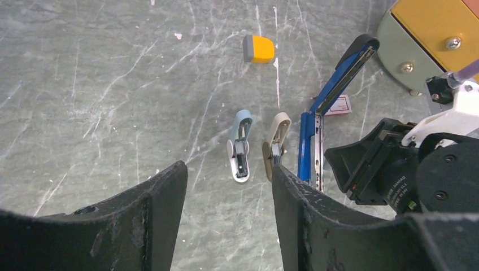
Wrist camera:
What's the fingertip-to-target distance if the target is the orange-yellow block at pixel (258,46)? 12.7 inches
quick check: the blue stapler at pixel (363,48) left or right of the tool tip right
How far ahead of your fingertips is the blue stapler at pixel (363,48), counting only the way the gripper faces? 8.8 inches
